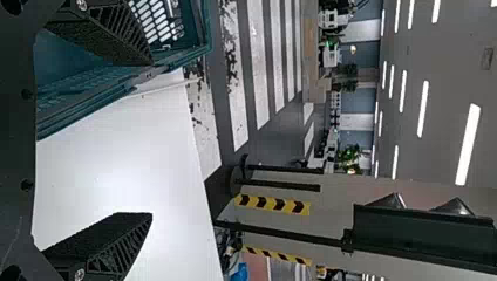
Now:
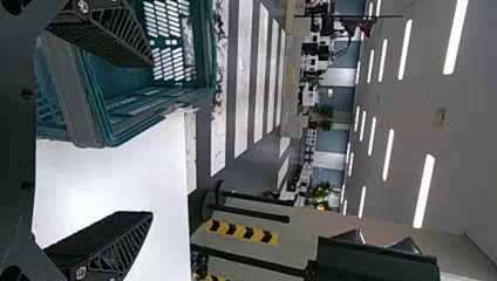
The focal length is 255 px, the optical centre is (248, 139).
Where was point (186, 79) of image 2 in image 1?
[173, 37]
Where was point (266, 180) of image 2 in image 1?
[292, 149]
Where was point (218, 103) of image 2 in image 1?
[234, 74]
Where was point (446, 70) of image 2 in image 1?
[493, 2]
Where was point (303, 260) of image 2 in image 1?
[338, 228]
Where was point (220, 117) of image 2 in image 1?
[238, 89]
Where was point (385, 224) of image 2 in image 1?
[424, 184]
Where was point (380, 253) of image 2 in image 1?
[426, 218]
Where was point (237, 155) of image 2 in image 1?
[260, 126]
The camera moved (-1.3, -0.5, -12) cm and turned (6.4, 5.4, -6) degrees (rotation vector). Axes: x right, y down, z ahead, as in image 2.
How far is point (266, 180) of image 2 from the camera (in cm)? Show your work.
Match in image 1: (292, 149)
Lens distortion: small
Corrected for the turn = (292, 149) rotated by (-6.4, -5.4, 6) degrees = (265, 181)
Shift in x = 265 - 266 = -1 px, too small to triangulate
Depth ~ 575.8 cm
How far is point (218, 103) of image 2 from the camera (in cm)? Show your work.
Match in image 1: (234, 74)
Lens distortion: small
Corrected for the turn = (234, 74) rotated by (-6.4, -5.4, 6) degrees = (216, 101)
Shift in x = 216 - 218 = -2 px, too small to triangulate
Depth ~ 276.7 cm
